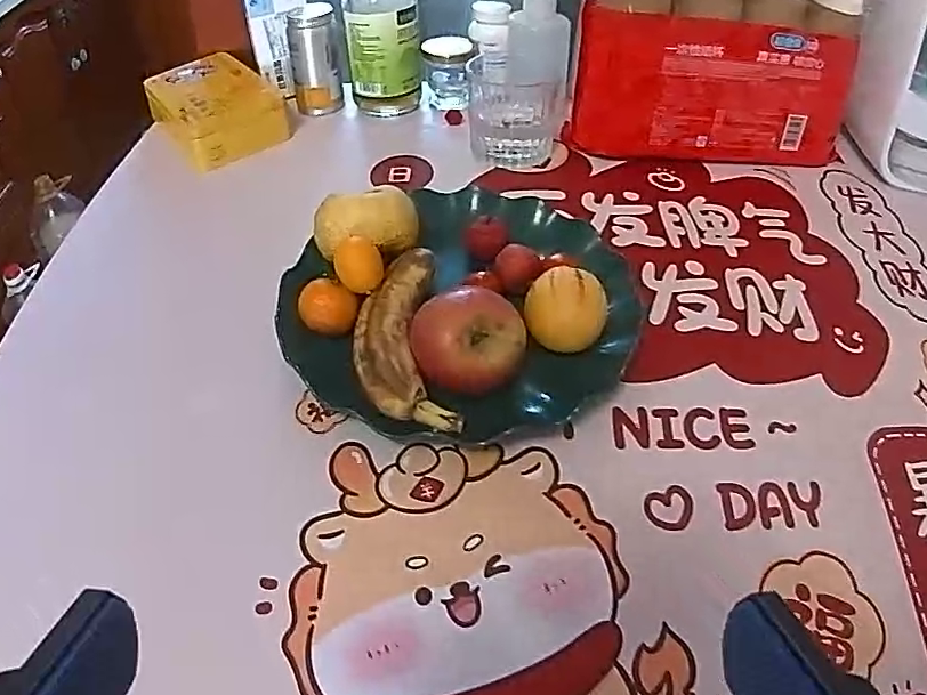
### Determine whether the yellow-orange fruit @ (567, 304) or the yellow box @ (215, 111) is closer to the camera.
The yellow-orange fruit

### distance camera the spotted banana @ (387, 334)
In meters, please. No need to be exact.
0.42 m

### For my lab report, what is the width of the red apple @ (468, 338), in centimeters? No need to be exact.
7 cm

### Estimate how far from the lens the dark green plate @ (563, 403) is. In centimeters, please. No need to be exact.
41 cm

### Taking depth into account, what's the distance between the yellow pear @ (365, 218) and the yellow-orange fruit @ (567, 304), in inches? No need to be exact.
6 in

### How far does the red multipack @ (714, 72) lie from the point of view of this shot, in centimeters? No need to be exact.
53 cm

